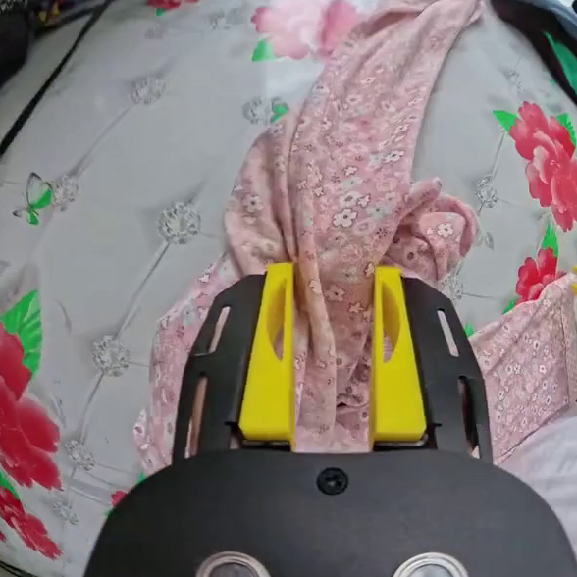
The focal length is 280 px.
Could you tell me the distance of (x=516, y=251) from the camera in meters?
0.217

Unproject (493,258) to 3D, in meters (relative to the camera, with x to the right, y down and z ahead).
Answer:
(0.193, -0.026, 0.214)

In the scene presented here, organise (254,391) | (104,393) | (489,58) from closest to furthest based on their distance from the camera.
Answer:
(254,391) < (104,393) < (489,58)

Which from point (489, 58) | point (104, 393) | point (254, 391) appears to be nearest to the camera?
point (254, 391)

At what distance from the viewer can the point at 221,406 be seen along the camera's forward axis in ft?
0.232

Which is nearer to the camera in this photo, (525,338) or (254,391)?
(254,391)

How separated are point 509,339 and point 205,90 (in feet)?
1.198

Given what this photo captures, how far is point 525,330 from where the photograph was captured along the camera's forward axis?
0.219 m

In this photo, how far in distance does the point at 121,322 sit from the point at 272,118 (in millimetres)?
192

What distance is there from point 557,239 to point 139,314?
435 millimetres

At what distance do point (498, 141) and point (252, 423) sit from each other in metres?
0.338

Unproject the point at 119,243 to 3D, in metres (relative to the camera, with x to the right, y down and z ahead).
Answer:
(-0.125, -0.030, 0.183)

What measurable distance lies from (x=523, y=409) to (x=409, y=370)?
0.951 feet

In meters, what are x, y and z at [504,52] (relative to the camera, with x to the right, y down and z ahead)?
(0.302, -0.348, 0.223)

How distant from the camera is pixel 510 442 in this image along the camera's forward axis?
21.6 cm

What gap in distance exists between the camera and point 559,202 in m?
0.224

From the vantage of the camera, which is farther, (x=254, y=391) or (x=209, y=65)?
(x=209, y=65)

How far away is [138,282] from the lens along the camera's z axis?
0.608 ft

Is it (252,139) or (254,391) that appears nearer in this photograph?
(254,391)

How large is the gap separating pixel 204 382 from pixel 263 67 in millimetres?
247

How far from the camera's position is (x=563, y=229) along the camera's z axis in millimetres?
225

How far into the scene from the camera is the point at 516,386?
0.218 metres

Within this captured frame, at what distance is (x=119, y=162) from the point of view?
183 millimetres
